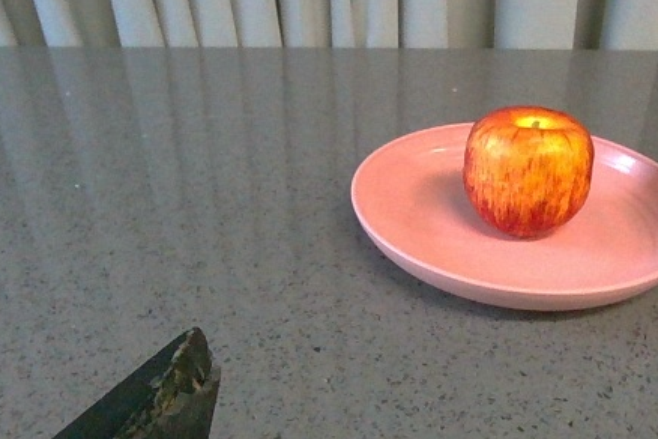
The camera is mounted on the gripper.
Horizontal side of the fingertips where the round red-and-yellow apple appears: right
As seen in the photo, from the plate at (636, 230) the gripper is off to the left.
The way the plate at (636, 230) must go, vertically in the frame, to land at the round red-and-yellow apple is up.
